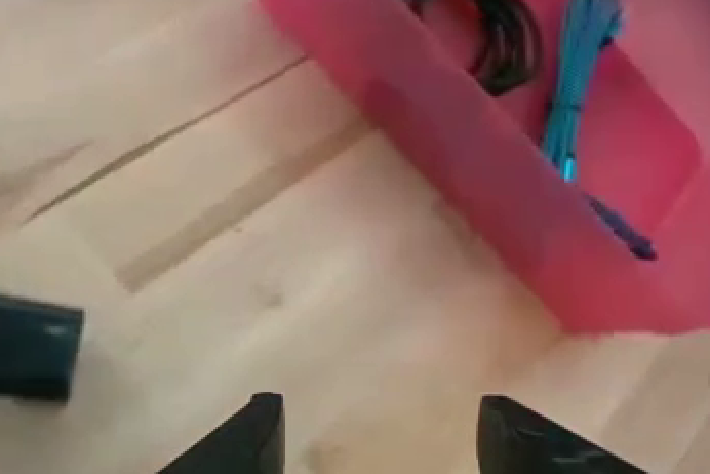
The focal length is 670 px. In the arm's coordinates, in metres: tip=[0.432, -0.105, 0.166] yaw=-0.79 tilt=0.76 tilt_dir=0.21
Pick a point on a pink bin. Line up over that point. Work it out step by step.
Pink bin: at (565, 241)
Spot straight below the gripper: (162, 461)
Offset right in the image ≈ 0.149 m
Offset up in the image ≈ 0.090 m
Image right, in the arm's axes = (cos(yaw), sin(yaw)) = (cos(-0.79), sin(-0.79)) = (0.704, -0.710)
Image up, in the arm's axes = (-sin(yaw), cos(yaw)) = (0.710, 0.704)
Move = offset right × image right + offset up × image up = 0.149 × (0.704, -0.710) + 0.090 × (0.710, 0.704) = (0.169, -0.042) m
Goal = tip + move = (0.432, -0.105) + (0.169, -0.042) = (0.601, -0.147) m
Distance to move = √(0.169² + (-0.042)²) = 0.174 m
Lined up to begin with (within 0.02 m)? 0.174 ≥ 0.02, so no
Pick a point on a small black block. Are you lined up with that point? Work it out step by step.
Small black block: at (11, 343)
Spot straight below the gripper: (162, 461)
Offset right in the image ≈ -0.055 m
Offset up in the image ≈ 0.034 m
Image right, in the arm's axes = (cos(yaw), sin(yaw)) = (cos(-0.79), sin(-0.79)) = (0.704, -0.710)
Image up, in the arm's axes = (-sin(yaw), cos(yaw)) = (0.710, 0.704)
Move = offset right × image right + offset up × image up = -0.055 × (0.704, -0.710) + 0.034 × (0.710, 0.704) = (-0.015, 0.063) m
Goal = tip + move = (0.432, -0.105) + (-0.015, 0.063) = (0.417, -0.042) m
Distance to move = √((-0.015)² + 0.063²) = 0.065 m
Lined up (within 0.02 m)? 0.065 ≥ 0.02, so no
